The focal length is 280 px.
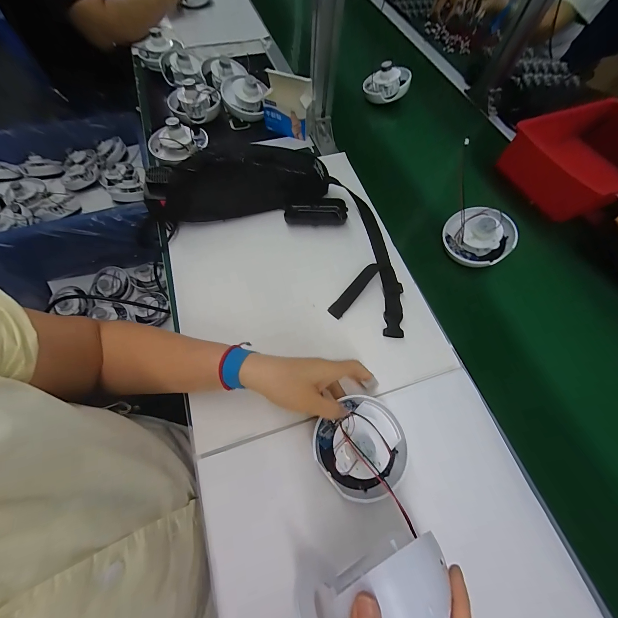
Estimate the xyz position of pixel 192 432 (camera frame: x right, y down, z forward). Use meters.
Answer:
(-0.149, 0.158, 0.356)

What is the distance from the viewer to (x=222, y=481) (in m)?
0.341

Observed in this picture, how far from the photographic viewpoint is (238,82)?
62.3 cm

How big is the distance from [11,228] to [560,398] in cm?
145.5

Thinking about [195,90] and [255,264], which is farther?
[195,90]

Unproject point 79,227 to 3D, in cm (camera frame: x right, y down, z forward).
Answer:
(-58.7, -20.7, 71.1)

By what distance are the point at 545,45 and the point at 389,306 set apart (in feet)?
3.889

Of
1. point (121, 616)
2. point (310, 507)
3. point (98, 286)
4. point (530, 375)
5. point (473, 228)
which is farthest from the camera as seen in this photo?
point (98, 286)

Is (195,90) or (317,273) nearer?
(317,273)

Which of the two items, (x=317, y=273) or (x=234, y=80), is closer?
(x=317, y=273)

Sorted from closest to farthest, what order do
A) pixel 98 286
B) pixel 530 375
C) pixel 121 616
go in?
pixel 121 616 → pixel 530 375 → pixel 98 286

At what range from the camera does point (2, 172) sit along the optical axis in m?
0.863

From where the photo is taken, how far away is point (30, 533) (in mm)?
164

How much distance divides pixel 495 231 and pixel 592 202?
232 millimetres

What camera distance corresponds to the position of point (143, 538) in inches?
8.28

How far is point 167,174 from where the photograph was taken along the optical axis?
49.0 centimetres

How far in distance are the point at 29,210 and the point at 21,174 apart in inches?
8.69

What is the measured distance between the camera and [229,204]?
0.504 m

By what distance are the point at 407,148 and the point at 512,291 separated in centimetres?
49.8

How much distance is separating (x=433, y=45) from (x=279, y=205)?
2.584 ft

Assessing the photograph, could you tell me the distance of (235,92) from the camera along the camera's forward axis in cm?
61.9

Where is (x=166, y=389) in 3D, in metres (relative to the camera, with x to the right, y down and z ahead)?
(-0.175, 0.099, 0.343)

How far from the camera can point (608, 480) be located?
560 mm
